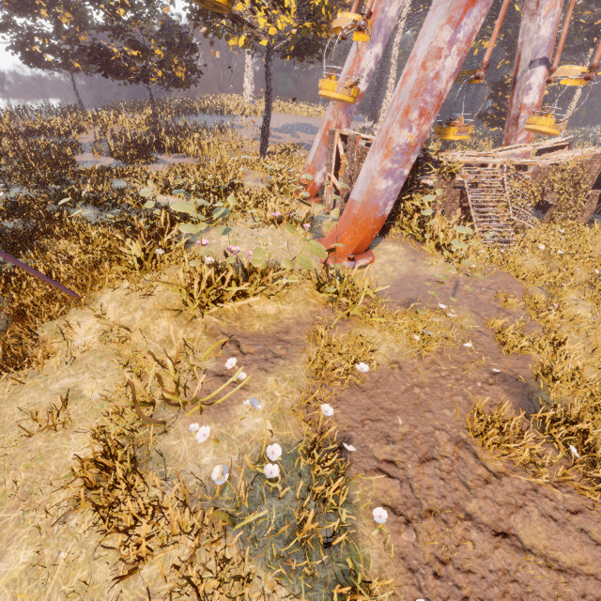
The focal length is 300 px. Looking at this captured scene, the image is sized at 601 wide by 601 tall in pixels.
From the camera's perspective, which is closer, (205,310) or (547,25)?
(205,310)

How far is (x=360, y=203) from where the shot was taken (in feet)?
35.2

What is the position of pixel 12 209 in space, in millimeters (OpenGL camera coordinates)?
(-13312, 4191, -13898)

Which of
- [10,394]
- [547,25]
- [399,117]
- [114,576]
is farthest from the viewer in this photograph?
[547,25]

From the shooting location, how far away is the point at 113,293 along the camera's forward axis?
26.7ft

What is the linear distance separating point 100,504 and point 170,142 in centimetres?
3037

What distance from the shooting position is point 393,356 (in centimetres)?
691

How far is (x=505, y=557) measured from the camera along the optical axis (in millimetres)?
3973

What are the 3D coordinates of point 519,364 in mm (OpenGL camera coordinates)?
(5136, -1507, -7039)

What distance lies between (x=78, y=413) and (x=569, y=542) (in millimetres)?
8094

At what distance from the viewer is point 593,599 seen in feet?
12.2

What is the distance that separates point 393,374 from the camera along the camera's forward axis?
653cm

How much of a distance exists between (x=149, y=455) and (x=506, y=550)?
515cm

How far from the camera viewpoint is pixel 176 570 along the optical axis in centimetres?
340

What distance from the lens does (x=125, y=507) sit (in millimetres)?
4168

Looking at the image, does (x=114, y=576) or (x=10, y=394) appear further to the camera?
(x=10, y=394)

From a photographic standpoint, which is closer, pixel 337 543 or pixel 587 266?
pixel 337 543

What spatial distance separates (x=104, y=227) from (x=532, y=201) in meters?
19.9

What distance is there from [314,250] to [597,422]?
6543mm

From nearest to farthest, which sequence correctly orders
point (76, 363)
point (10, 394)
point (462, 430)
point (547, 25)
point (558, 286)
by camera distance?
point (462, 430) < point (10, 394) < point (76, 363) < point (558, 286) < point (547, 25)

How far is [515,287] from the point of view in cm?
1059

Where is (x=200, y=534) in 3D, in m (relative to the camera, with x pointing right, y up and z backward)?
(-1.21, -2.84, -3.64)

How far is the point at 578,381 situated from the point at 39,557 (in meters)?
9.61
